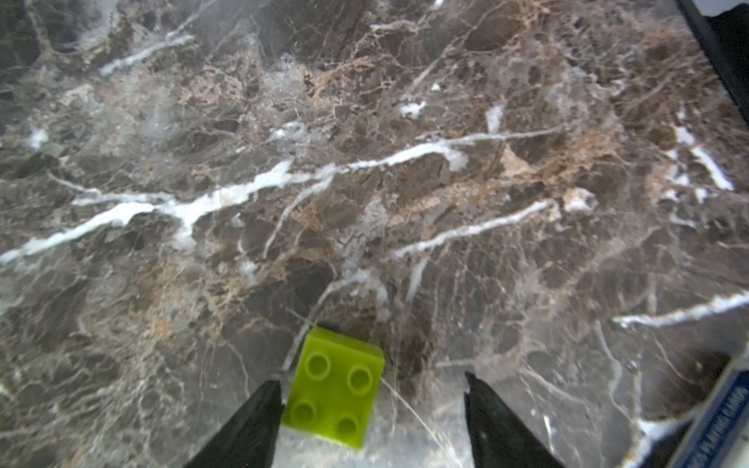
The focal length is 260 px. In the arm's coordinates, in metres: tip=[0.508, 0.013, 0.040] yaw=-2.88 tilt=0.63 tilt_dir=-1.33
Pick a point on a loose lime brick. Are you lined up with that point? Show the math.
Loose lime brick: pixel (334, 399)
Spot straight below the gripper: (372, 388)
Gap right in the image: about -0.014 m
Gap up in the image: about -0.003 m
Image right, in the arm's axes = (cos(yaw), sin(yaw)) = (cos(-2.88), sin(-2.88)) = (-0.966, -0.259)
Image up, in the arm's axes = (-sin(yaw), cos(yaw)) = (0.259, -0.966)
Move = gap right * image right + gap up * image up = -0.014 * (-0.966, -0.259) + (-0.003) * (0.259, -0.966) = (0.013, 0.007) m
New position = tip + move = (0.508, 0.013) + (0.013, 0.007) = (0.521, 0.020) m
Length of the move = sqrt(0.013^2 + 0.007^2) = 0.015 m
Lined up (within 0.02 m)? 0.015 < 0.02, so yes
